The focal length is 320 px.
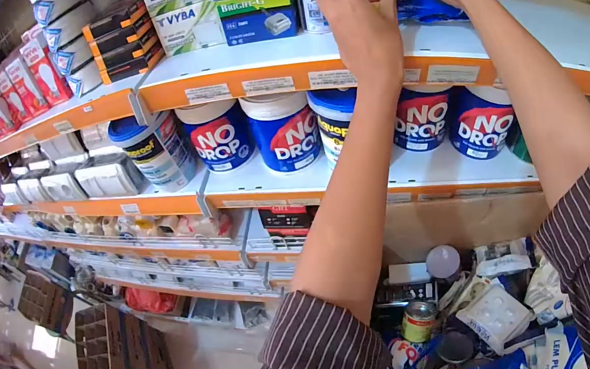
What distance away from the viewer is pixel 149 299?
1.215m

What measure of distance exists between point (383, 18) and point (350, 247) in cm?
20.1

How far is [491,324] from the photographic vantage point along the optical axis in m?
0.394

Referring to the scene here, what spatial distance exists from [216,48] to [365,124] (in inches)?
9.74

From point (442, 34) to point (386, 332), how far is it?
511 mm

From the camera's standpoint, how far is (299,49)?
0.346 metres

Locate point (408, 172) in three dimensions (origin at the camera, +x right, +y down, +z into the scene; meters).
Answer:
(0.178, -0.020, 0.472)

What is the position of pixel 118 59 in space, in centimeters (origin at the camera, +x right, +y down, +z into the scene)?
(-25.8, -17.4, 37.0)

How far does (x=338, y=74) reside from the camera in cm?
31.8

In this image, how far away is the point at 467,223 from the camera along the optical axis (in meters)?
0.456

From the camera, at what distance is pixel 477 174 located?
432 mm

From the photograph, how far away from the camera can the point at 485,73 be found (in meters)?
0.272

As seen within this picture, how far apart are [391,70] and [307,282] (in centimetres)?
18.1

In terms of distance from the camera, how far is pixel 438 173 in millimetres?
455

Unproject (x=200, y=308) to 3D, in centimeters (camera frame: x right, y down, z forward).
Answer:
(-46.4, 57.0, 135.7)

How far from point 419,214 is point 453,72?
8.86 inches

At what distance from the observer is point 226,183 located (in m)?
0.532
